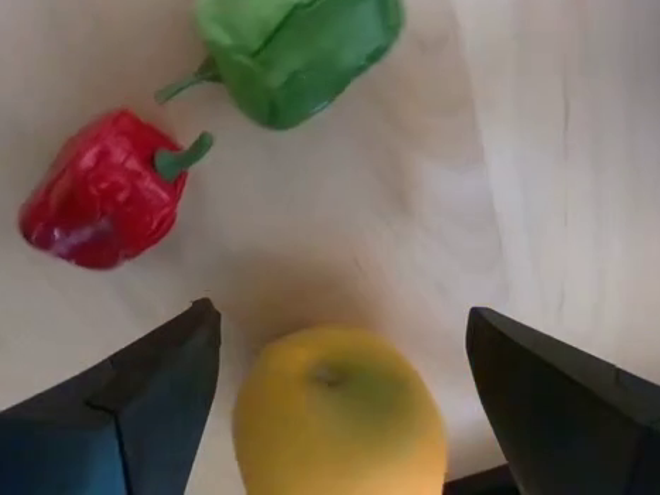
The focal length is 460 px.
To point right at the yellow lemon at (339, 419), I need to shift 0.3 cm to the left and 2.0 cm down.
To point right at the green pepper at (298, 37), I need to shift 1.2 cm to the left and 6.1 cm up.
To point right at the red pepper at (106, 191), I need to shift 4.6 cm to the left and 3.6 cm up.
